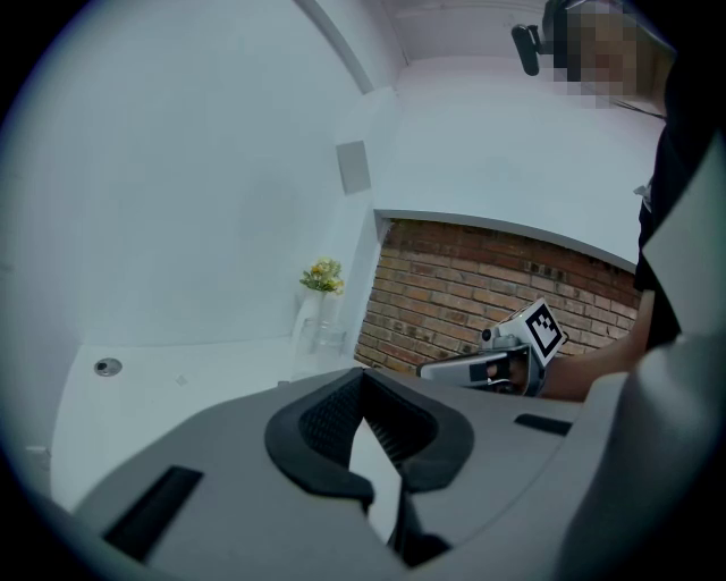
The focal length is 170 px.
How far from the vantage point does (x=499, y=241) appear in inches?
24.77

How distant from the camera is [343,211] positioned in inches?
30.00

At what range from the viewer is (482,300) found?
2.110 feet

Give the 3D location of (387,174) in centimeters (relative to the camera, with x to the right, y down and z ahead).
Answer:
(12.0, -55.7, 73.3)

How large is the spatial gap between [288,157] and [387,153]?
1.649 ft

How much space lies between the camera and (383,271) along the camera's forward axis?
0.856 m

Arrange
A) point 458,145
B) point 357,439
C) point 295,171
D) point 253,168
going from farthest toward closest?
point 458,145 → point 295,171 → point 253,168 → point 357,439

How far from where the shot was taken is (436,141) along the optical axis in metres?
0.639

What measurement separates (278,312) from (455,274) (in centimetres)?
75.8

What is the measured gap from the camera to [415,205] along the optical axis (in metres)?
0.665

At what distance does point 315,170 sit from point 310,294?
496mm

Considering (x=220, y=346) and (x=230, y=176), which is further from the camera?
(x=220, y=346)

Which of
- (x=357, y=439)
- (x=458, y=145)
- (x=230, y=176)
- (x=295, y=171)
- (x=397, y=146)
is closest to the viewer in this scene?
(x=357, y=439)

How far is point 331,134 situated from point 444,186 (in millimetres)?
538

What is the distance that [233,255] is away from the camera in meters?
0.431

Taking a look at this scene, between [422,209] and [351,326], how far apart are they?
2.019 ft

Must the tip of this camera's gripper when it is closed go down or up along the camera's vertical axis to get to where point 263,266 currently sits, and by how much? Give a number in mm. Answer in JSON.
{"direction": "up", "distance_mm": 131}

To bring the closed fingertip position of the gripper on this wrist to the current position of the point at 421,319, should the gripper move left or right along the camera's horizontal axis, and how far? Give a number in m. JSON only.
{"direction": "right", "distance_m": 0.259}

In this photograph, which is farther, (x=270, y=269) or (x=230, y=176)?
(x=270, y=269)

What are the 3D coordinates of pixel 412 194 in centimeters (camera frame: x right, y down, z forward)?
(21.6, -41.1, 67.4)

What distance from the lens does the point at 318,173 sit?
609mm

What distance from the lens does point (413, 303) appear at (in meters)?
0.773

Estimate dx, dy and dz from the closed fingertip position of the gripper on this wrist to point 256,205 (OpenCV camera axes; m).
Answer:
(-0.334, -0.311, 0.341)

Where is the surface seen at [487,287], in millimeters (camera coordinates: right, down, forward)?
(533, -6, 640)

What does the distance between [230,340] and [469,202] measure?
3.275 ft

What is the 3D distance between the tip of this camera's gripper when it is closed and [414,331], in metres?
0.698

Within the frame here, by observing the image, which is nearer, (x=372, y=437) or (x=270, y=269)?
(x=372, y=437)
